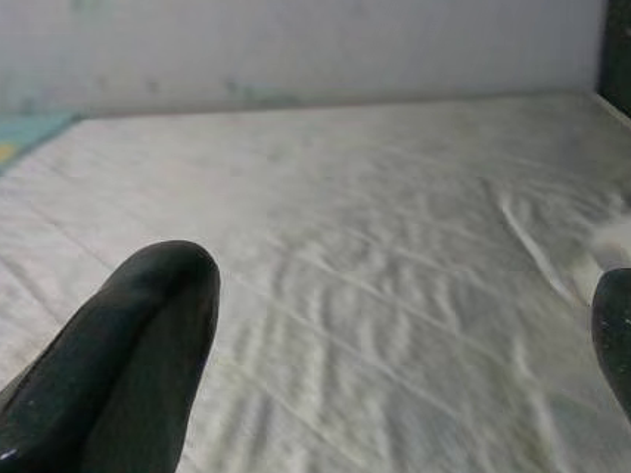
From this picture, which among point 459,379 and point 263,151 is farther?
point 263,151

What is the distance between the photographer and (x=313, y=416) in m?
0.549

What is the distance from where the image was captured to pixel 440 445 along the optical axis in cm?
50.4

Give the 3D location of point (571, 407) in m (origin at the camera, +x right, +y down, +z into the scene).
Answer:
(0.234, 0.156, 0.526)

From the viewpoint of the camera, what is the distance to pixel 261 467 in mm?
503

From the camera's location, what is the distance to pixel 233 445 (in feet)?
1.732

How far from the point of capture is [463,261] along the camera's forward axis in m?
0.757

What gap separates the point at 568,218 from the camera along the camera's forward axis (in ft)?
2.709

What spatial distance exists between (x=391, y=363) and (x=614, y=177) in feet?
1.830

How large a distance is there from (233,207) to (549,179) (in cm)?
50.6

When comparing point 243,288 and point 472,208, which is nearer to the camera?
point 243,288

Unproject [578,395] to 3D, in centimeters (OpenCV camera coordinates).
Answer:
(24.6, 14.9, 53.8)

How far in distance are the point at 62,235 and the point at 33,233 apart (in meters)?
0.052

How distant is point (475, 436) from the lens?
50.8 cm

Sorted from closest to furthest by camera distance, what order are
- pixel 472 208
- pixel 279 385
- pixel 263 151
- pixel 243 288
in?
pixel 279 385, pixel 243 288, pixel 472 208, pixel 263 151

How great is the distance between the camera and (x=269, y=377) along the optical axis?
1.974 ft

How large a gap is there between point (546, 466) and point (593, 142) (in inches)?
29.51

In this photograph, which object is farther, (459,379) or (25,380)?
(459,379)

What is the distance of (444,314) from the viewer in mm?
664

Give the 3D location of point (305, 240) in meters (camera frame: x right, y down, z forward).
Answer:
(-0.012, 0.006, 0.840)

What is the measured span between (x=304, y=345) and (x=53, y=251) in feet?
1.470

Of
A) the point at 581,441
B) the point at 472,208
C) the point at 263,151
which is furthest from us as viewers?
the point at 263,151

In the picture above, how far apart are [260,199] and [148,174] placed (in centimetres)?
26.2
